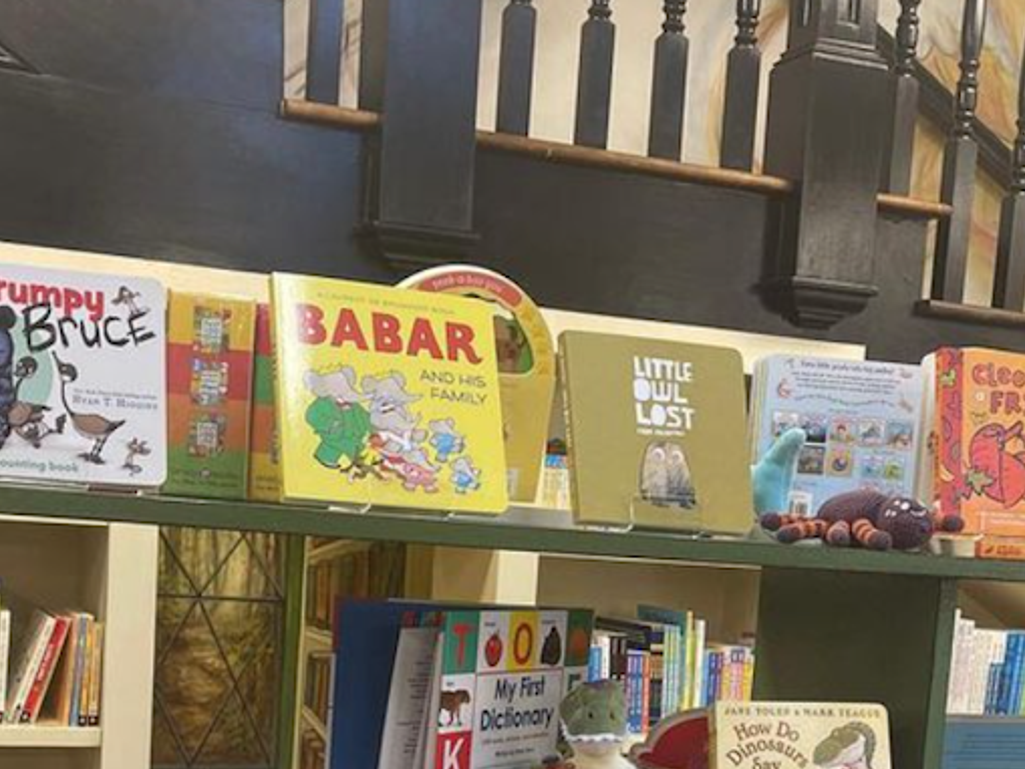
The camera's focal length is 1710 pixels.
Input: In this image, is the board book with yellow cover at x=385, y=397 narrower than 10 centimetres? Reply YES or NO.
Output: NO
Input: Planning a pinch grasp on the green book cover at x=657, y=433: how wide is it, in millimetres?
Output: I'd say 156 millimetres.
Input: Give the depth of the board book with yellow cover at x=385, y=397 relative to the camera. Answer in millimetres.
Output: Somewhere near 1192 millimetres.
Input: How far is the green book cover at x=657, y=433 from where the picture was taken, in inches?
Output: Depth: 49.6 inches.
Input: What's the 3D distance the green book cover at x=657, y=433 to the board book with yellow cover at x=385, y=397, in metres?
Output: About 0.206 metres.
